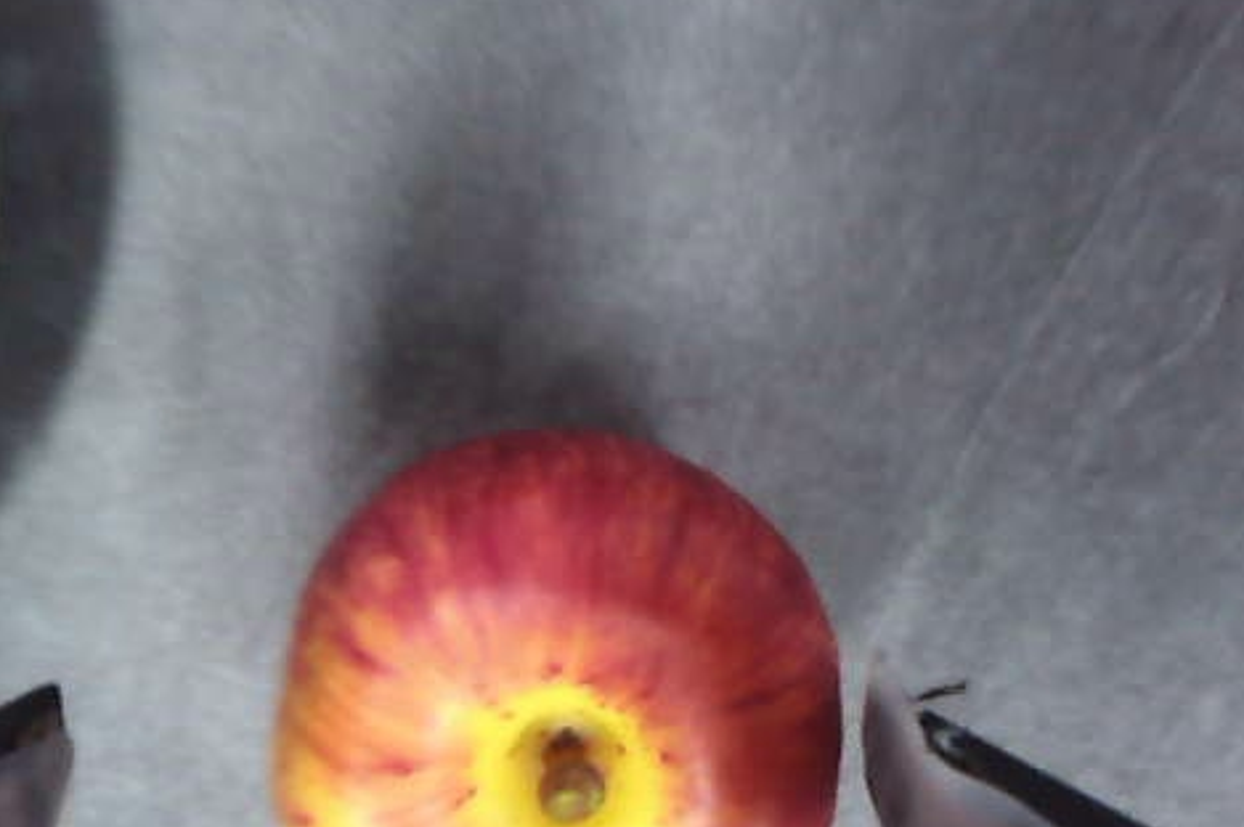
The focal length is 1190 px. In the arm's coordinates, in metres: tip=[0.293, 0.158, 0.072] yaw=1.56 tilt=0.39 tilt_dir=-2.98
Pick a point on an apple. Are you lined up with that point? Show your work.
Apple: pixel (566, 719)
Where the gripper would land: (476, 720)
Gap right in the picture ≈ 0.010 m
Gap up in the picture ≈ 0.001 m
Picture right, in the arm's axes = (cos(yaw), sin(yaw)) = (cos(1.56), sin(1.56)) = (0.011, 1.000)
Picture up, in the arm's axes = (-sin(yaw), cos(yaw)) = (-1.000, 0.011)
Move = gap right × picture right + gap up × picture up = 0.010 × (0.011, 1.000) + 0.001 × (-1.000, 0.011) = (-0.001, 0.010) m
Target = tip + move = (0.293, 0.158) + (-0.001, 0.010) = (0.292, 0.168) m
Distance to move = √((-0.001)² + 0.010²) = 0.010 m
Lined up (within 0.02 m)? 0.010 < 0.02, so yes
